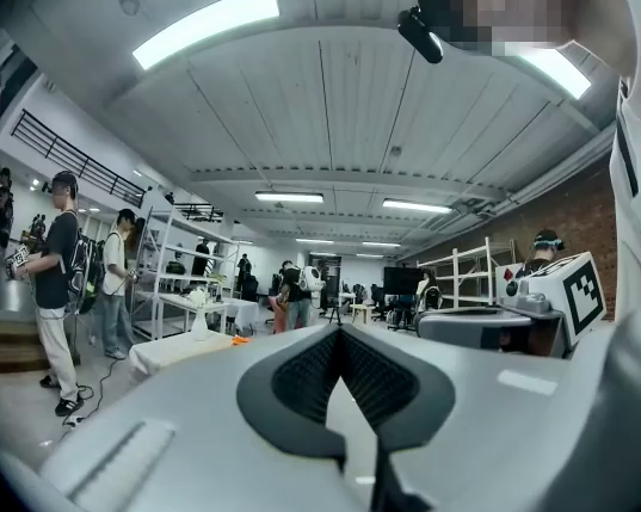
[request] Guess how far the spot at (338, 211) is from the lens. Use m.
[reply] Depth: 4.25 m.
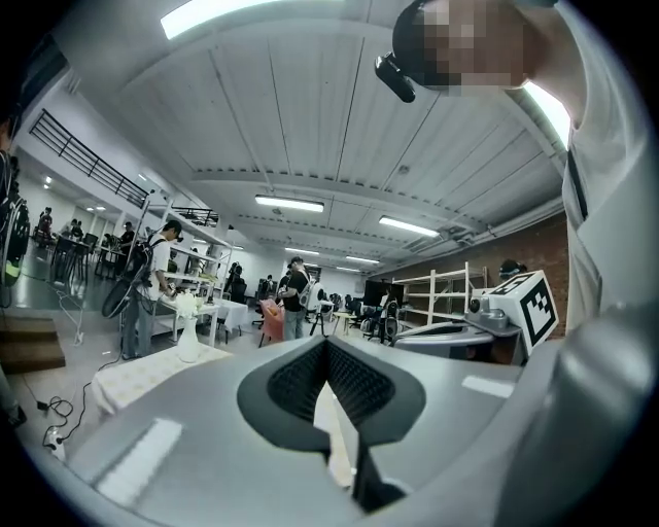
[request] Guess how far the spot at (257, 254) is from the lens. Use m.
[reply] Depth: 5.02 m.
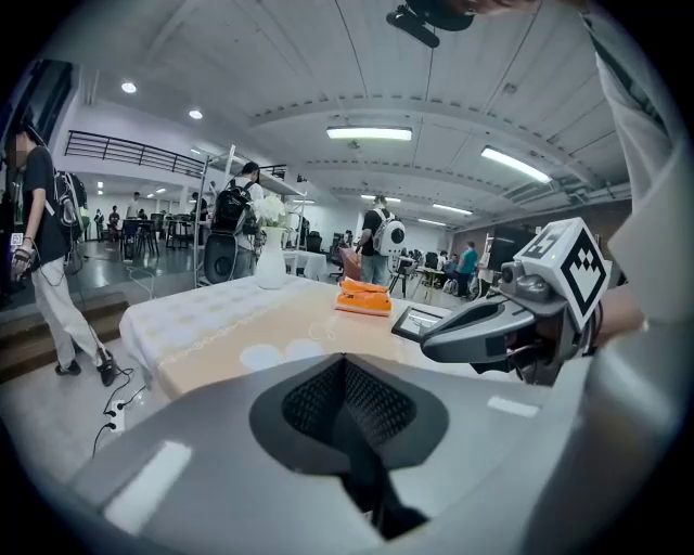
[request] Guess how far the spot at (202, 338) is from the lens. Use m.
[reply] Depth: 0.22 m.
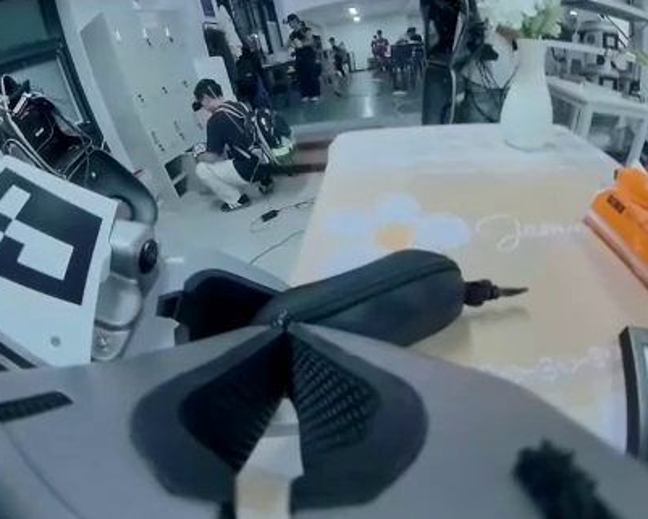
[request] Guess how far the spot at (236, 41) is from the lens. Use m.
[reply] Depth: 2.09 m.
